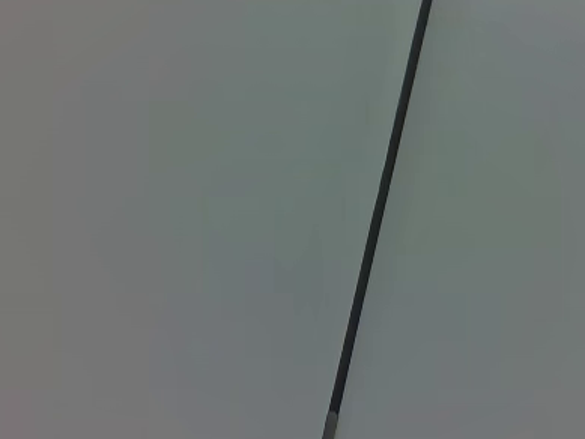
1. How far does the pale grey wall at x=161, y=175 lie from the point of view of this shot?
36.1 cm or so.
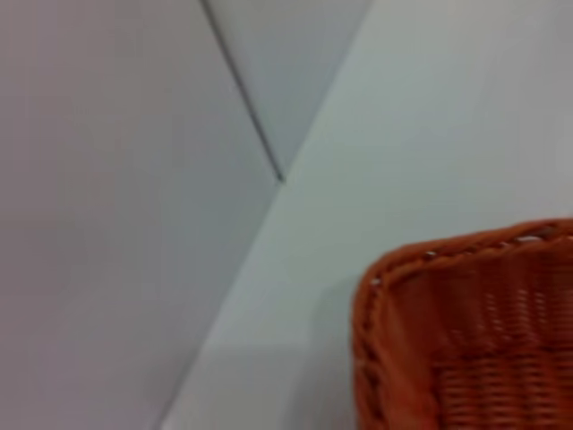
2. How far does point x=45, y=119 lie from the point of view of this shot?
26.8 cm or so.
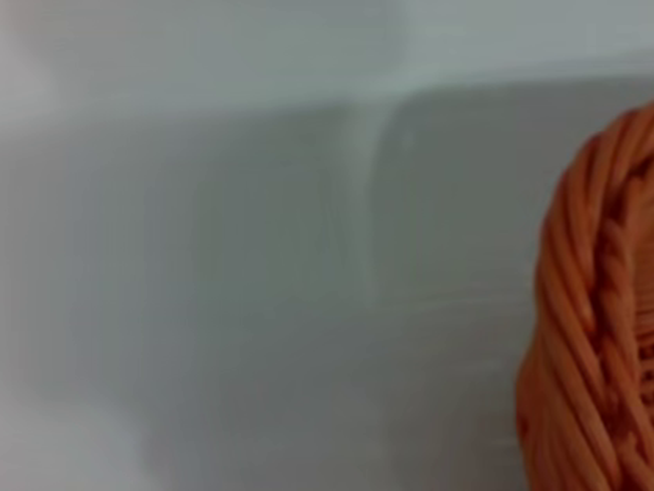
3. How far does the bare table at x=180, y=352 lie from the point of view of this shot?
32.9 cm or so.
